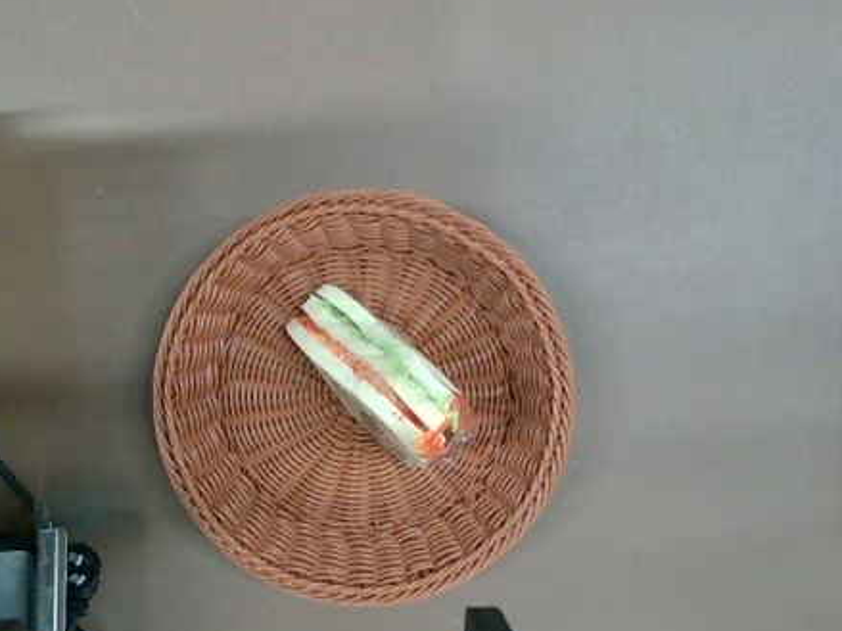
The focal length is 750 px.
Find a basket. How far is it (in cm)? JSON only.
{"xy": [219, 449], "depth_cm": 55.7}
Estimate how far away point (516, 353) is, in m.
0.541
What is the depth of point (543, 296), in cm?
50.4
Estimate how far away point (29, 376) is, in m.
0.576
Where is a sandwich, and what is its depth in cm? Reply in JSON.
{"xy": [382, 373], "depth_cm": 46.8}
